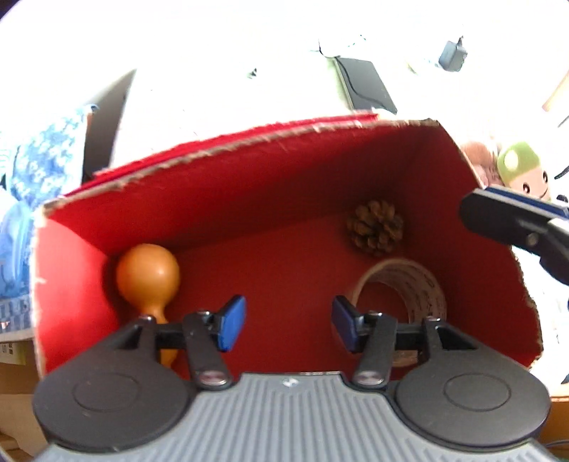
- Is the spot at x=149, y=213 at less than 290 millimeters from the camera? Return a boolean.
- true
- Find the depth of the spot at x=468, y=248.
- 163 millimeters
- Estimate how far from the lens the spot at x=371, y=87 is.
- 355 millimeters
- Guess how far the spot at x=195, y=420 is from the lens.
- 45 millimeters
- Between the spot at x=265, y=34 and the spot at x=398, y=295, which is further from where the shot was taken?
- the spot at x=265, y=34
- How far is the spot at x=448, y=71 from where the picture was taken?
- 377 millimeters
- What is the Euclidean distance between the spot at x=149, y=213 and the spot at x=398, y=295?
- 222 millimeters
